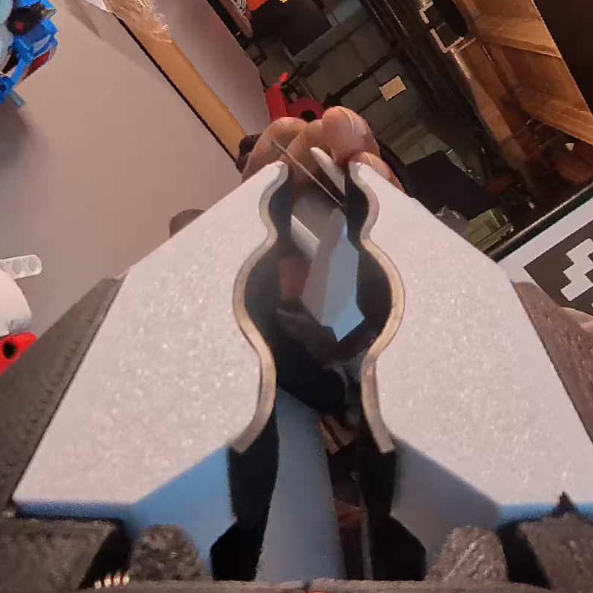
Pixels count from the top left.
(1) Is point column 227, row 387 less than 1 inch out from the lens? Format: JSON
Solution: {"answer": false}
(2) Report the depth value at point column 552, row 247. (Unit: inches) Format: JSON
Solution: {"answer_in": 32.0}
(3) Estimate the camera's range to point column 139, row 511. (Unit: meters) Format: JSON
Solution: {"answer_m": 0.067}
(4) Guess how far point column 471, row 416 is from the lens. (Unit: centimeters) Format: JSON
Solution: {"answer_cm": 7.5}
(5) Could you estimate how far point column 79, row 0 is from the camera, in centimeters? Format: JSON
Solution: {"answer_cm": 54.7}
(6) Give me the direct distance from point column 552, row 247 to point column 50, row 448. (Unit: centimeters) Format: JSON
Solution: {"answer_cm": 84.1}
